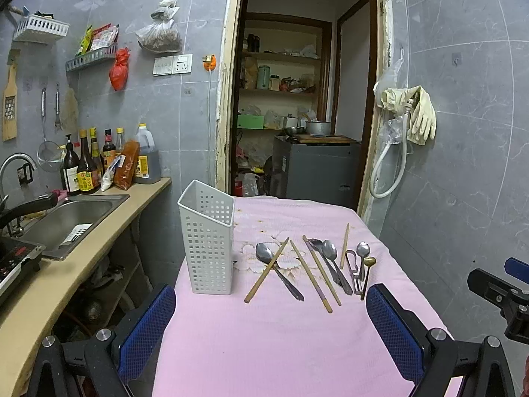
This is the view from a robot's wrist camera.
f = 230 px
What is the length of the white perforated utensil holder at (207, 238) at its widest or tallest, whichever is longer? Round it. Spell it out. Nineteen centimetres.
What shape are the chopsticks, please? Long, thin and straight
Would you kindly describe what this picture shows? Two dark robot grippers with blue pads reach toward a pink-covered table holding spoons, chopsticks, scissors and a white perforated holder, in a grey-tiled kitchen with a sink and bottles on the left.
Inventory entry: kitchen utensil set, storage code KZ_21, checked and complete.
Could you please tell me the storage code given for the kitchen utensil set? KZ_21
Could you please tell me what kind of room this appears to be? A kitchen
